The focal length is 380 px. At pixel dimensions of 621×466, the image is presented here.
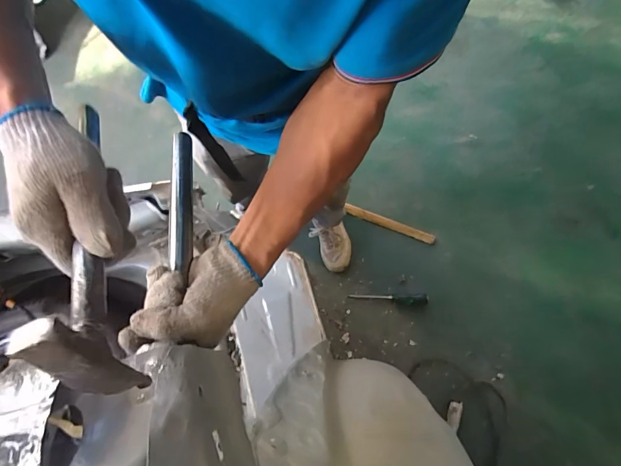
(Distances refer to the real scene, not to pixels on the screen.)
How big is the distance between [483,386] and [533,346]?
21.9 cm

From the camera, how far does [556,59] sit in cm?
156.9

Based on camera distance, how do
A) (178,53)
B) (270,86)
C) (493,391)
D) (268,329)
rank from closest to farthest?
1. (178,53)
2. (270,86)
3. (268,329)
4. (493,391)

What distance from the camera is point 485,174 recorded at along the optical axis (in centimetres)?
144.3

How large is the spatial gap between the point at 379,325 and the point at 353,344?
111 millimetres

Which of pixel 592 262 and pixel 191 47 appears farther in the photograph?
pixel 592 262

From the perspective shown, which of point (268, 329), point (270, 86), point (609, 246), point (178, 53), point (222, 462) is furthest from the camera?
point (609, 246)

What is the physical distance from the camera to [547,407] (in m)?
1.22

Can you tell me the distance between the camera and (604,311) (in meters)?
1.26

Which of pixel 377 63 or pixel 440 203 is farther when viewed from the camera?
pixel 440 203

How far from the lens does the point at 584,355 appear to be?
1256mm

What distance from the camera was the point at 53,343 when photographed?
197mm

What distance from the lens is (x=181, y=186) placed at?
46.0 cm

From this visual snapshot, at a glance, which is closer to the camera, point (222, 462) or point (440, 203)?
point (222, 462)

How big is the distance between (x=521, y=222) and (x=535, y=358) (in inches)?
18.69

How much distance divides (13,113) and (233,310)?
9.52 inches

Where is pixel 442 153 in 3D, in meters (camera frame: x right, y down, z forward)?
(0.503, -0.305, 1.461)

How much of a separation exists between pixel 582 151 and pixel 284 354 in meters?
1.43

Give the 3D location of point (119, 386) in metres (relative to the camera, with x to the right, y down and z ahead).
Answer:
(-0.131, 0.105, 0.261)

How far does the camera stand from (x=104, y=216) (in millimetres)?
277

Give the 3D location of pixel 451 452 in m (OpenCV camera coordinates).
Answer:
(0.207, 0.322, 0.561)

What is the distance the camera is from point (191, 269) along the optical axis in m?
0.40

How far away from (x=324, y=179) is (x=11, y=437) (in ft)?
1.03
